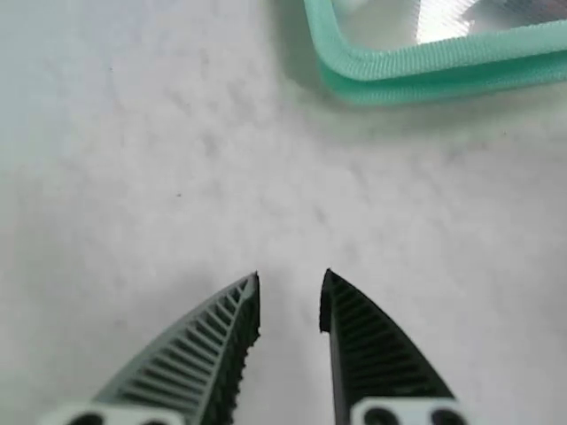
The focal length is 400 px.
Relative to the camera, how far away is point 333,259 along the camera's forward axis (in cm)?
18.0

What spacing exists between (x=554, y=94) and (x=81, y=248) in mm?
222

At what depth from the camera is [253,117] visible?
187 millimetres

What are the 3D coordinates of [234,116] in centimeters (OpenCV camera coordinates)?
(-1.9, -4.2, 18.8)

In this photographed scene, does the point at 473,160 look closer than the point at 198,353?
No

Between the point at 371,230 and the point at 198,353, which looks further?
the point at 371,230

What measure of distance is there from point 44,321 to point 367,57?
181 mm

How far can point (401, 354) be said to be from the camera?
3.72 inches

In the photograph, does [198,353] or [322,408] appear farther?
[322,408]

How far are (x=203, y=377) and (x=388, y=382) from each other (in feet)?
0.133

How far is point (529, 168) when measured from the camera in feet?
0.579

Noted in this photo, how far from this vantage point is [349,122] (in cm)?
18.4

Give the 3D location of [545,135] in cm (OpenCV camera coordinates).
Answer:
(11.8, -3.1, 17.6)

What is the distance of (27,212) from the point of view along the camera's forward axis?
189 millimetres

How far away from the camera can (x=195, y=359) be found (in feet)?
0.309

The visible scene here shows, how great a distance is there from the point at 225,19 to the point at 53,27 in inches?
3.29

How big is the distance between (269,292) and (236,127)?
3.03 inches

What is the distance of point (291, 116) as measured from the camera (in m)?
0.186

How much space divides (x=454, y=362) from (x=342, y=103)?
0.404ft

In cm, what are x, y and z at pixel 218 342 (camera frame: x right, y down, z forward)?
(-1.4, 3.4, 10.1)

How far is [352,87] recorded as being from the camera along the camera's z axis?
0.172 meters
